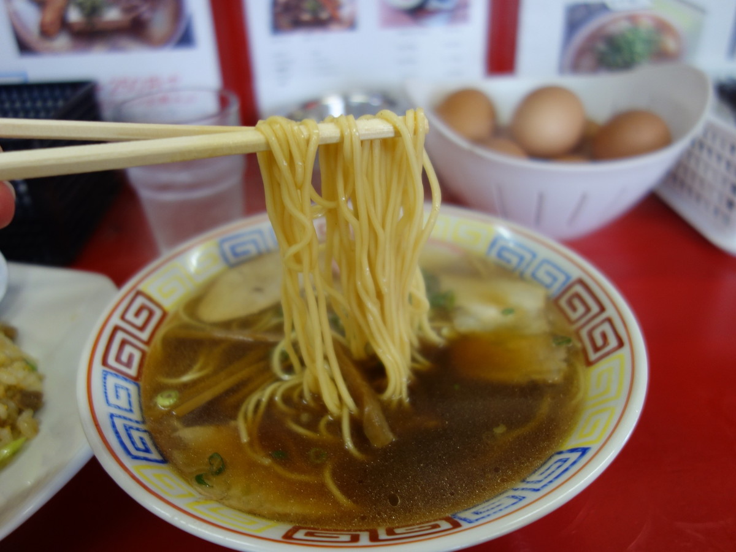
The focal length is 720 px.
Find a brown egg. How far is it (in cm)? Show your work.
Pixel: (630, 135)
Endpoints: (592, 145), (667, 126)
Size in pixels = sqrt((667 - 592)^2 + (145 - 126)^2) = 77 px
Real size: about 4.9 cm
Depth = focal length * real size / size in pixels = 720 * 4.9 / 77 = 45.8 cm
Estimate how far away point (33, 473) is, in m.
0.303
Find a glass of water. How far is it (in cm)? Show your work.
Pixel: (187, 181)
Endpoints: (181, 88), (191, 237)
Size in pixels = sqrt((191 - 181)^2 + (237 - 88)^2) = 149 px
Real size: about 10.3 cm
Depth = focal length * real size / size in pixels = 720 * 10.3 / 149 = 49.8 cm
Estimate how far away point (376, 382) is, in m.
0.358
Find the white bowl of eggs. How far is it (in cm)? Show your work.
Pixel: (562, 140)
Endpoints: (430, 156), (701, 125)
Size in pixels = sqrt((701 - 430)^2 + (156 - 125)^2) = 273 px
Real size: about 17.7 cm
Depth = focal length * real size / size in pixels = 720 * 17.7 / 273 = 46.7 cm
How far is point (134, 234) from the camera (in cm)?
50.5
